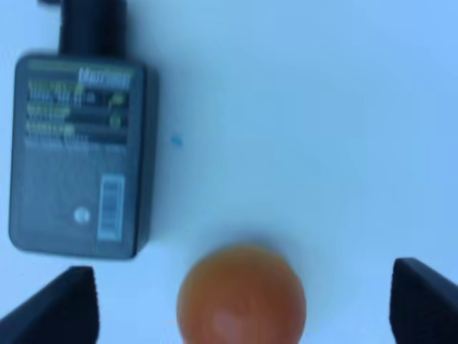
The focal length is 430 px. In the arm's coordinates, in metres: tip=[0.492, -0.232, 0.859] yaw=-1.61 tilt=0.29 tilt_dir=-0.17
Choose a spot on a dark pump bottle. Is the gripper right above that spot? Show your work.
Dark pump bottle: pixel (80, 171)
Spot straight below the gripper: (227, 206)
Gap right in the image ≈ -0.072 m
Gap up in the image ≈ 0.024 m
Image right, in the arm's axes = (cos(yaw), sin(yaw)) = (cos(-1.61), sin(-1.61)) = (-0.039, -0.999)
Image up, in the arm's axes = (-sin(yaw), cos(yaw)) = (0.999, -0.039)
Move = gap right * image right + gap up * image up = -0.072 * (-0.039, -0.999) + 0.024 * (0.999, -0.039) = (0.027, 0.071) m
Target = tip + move = (0.492, -0.232) + (0.027, 0.071) = (0.519, -0.161) m
Length of the move = sqrt(0.027^2 + 0.071^2) = 0.076 m
Lined up (within 0.02 m)? 0.076 >= 0.02, so no
